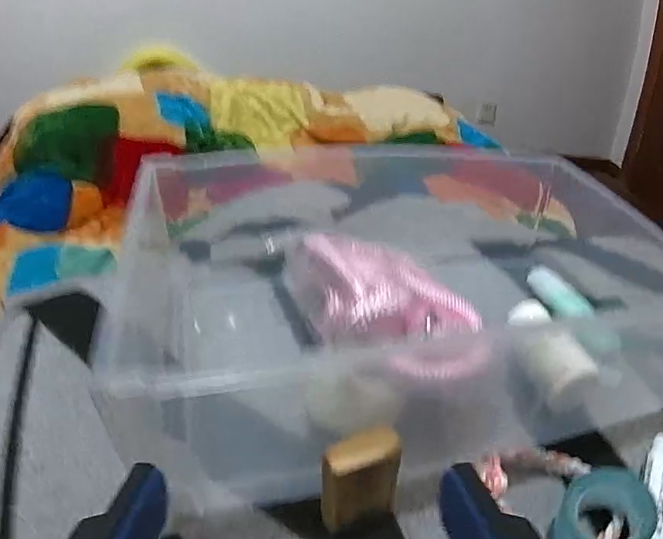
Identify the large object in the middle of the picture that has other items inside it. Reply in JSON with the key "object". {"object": "clear plastic bin"}
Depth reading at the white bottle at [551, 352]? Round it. 0.14 m
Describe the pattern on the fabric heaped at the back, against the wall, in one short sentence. It has a patchwork of bright colours, including yellow, orange, green, red and blue.
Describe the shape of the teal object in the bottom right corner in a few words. A round ring with a hole
